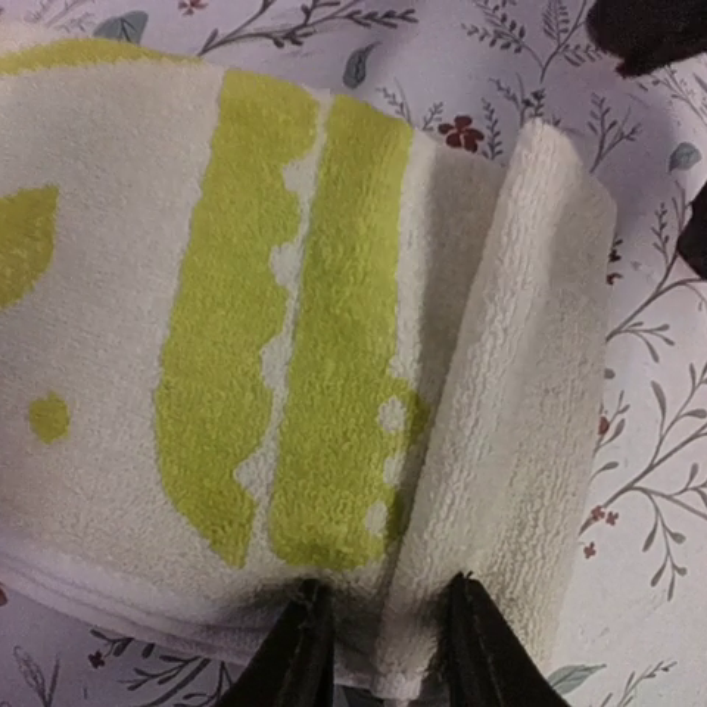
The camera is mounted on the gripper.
Q1. Where does the towel near (258, 339) sit relative to the end effector, in its frame, along all three axes? [cm] Leave out the unit. Positive means right and up and forward.
A1. -2.6, +4.7, +2.5

